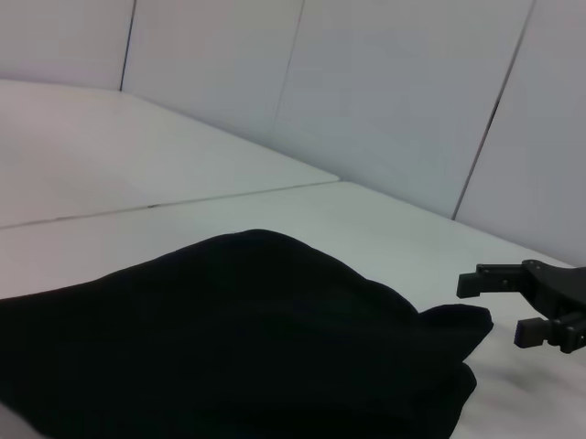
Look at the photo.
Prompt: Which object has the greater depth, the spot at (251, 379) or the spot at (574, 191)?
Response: The spot at (574, 191).

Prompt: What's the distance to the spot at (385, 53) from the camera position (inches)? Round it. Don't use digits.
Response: Thirty-five inches.

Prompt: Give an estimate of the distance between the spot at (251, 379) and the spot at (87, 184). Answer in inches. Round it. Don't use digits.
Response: Fourteen inches.

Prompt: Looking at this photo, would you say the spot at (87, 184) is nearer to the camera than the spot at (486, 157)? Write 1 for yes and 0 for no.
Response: 1

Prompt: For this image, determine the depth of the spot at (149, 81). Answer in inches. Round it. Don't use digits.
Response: Forty-five inches.

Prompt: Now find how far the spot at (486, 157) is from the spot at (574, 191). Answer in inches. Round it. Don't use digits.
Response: Five inches.

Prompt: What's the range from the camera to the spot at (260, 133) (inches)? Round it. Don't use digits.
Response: Forty-one inches.

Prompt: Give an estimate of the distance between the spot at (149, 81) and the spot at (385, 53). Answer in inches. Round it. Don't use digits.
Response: Nineteen inches.

